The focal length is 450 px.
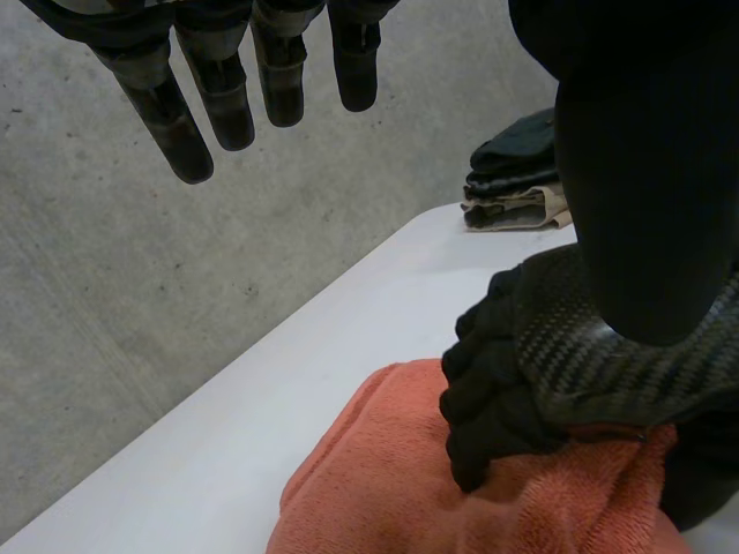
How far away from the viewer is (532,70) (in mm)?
1347

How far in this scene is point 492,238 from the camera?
0.645m

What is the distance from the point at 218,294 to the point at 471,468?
57.8 centimetres

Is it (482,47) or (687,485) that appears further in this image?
(482,47)

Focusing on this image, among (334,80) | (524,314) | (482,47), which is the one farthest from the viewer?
(482,47)

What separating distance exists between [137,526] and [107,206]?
40.5 centimetres

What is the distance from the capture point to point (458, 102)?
110.9 centimetres

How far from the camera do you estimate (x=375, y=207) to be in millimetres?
916

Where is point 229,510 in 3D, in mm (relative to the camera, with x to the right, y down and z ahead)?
(-117, 190, 371)

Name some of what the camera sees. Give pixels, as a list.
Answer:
- towel (381, 485)

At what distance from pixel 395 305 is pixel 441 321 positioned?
0.360 ft

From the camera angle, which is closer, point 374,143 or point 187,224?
point 187,224

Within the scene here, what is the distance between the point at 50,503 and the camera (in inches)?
21.63

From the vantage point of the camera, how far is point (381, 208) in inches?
36.54

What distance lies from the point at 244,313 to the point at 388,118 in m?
0.515

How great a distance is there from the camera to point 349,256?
0.869 metres

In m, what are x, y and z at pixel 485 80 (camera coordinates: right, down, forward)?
(0.302, -0.529, 1.186)

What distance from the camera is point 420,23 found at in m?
1.031
